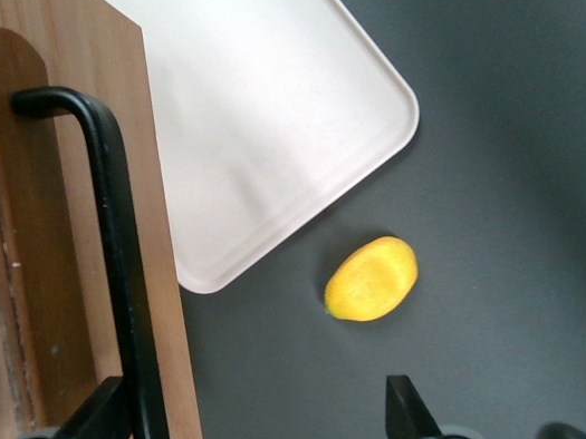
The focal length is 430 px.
### What depth would a depth sensor at the camera report for the spot at pixel (400,251)? Use centimeters.
34.5 cm

### Give a pixel on the handle bar, and its distance along the optical axis in centimeters.
(122,257), 13.2 cm

### Camera-to-spot at pixel (185,135) range? Use centimeters.
40.2 cm

